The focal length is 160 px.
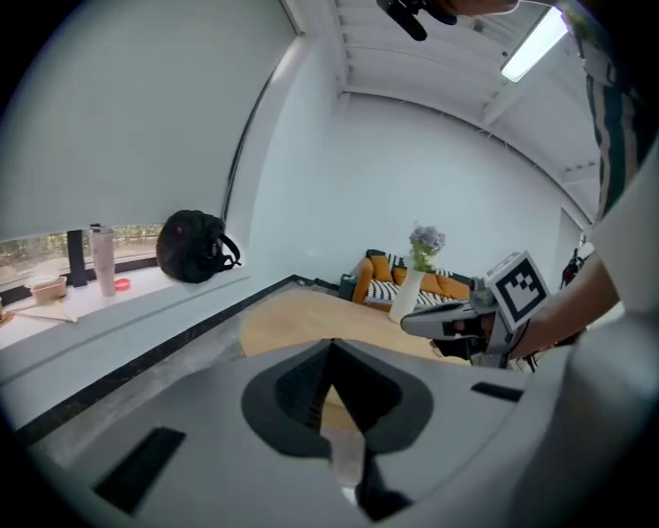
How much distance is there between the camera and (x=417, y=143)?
4.984 ft

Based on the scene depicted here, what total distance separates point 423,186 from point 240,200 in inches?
75.44

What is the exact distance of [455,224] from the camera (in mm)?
1599

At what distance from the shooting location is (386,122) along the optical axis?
5.060 feet

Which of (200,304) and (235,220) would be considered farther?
(235,220)

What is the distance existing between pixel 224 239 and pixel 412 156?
212.7 cm

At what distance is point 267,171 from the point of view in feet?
3.136

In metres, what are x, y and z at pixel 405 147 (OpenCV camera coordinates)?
(0.921, -1.422, 1.563)

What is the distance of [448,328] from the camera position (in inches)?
6.38

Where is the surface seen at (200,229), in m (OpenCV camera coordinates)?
(-0.571, -0.156, 0.579)

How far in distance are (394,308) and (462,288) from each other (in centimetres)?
150.2

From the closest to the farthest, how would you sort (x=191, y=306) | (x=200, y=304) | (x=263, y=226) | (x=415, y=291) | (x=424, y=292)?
(x=415, y=291), (x=191, y=306), (x=200, y=304), (x=263, y=226), (x=424, y=292)

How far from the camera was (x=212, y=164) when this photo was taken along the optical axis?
0.748m

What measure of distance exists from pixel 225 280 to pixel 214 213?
47.2cm

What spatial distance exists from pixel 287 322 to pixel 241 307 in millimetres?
867

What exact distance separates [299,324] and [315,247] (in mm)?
1560

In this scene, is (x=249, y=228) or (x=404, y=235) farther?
(x=404, y=235)

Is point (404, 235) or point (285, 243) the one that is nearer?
point (285, 243)

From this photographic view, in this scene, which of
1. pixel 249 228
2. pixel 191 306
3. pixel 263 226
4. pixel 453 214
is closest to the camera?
pixel 191 306

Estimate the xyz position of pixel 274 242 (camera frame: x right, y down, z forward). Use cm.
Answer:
(-48.4, -19.0, 134.7)

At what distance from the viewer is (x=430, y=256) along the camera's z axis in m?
0.547

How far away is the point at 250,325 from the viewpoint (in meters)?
0.405

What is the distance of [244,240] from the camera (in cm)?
101.1
